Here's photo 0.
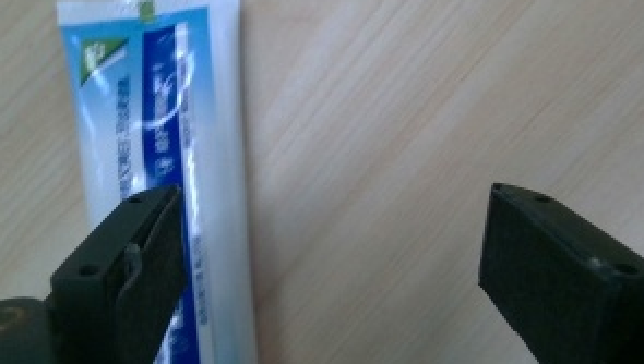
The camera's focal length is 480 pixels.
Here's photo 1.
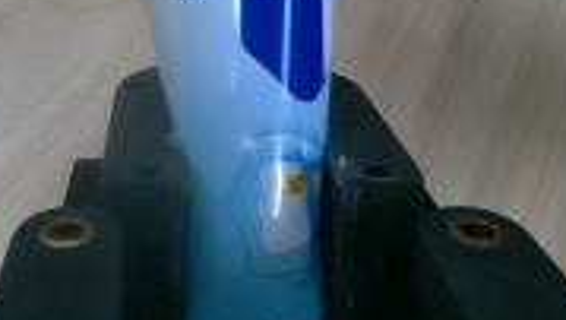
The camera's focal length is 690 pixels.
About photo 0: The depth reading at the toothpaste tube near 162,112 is 14 centimetres.
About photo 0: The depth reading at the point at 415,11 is 16 centimetres.
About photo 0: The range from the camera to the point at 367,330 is 15 centimetres.
